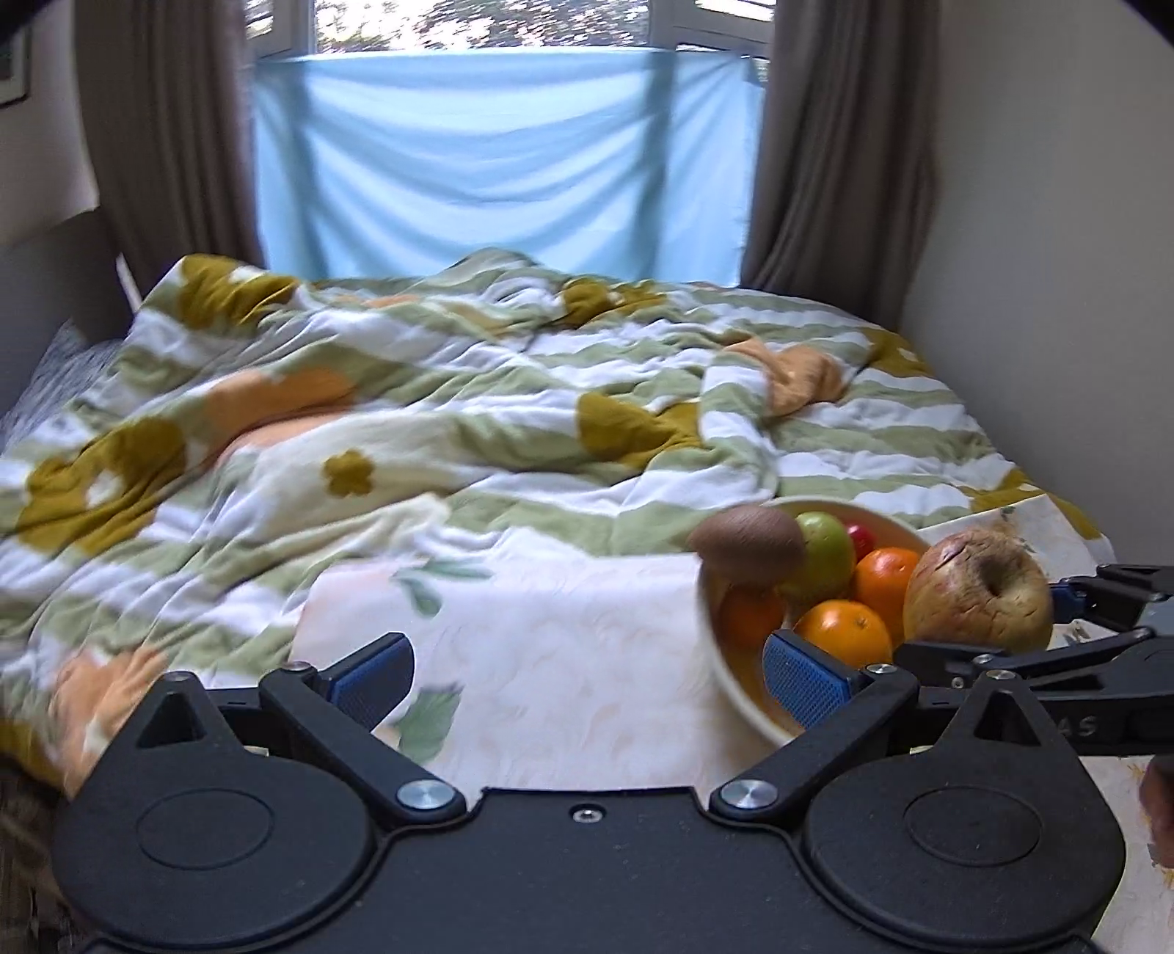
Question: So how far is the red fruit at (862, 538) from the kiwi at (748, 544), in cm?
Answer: 10.7 cm

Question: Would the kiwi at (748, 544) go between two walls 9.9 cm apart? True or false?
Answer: true

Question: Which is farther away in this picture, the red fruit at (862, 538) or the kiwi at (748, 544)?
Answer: the red fruit

